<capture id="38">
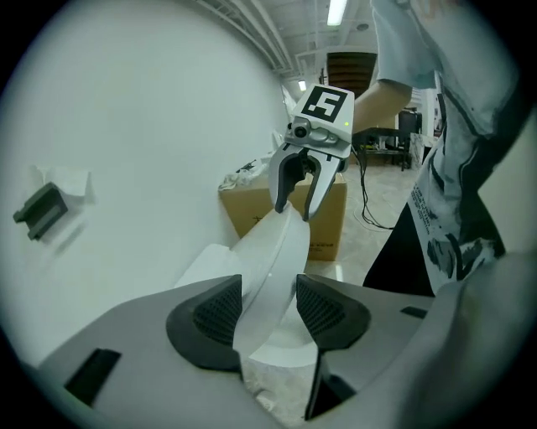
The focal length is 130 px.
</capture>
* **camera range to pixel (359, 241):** 39.1 inches
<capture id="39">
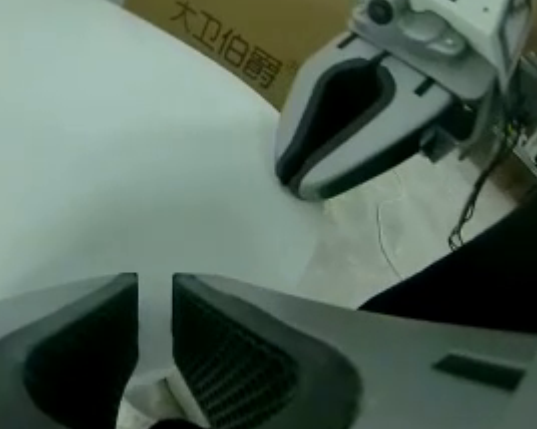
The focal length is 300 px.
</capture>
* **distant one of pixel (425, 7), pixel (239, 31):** Pixel (239, 31)
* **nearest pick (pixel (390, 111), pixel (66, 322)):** Pixel (66, 322)
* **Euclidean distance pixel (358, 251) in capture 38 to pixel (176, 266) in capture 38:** 50.8 inches
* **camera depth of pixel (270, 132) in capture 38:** 70.9 inches
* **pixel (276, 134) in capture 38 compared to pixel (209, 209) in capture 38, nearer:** Pixel (209, 209) in capture 38
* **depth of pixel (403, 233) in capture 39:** 53.8 inches
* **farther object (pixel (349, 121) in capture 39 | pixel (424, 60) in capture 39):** Pixel (349, 121) in capture 39
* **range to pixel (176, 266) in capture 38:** 21.5 inches
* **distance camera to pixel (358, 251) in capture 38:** 36.3 inches
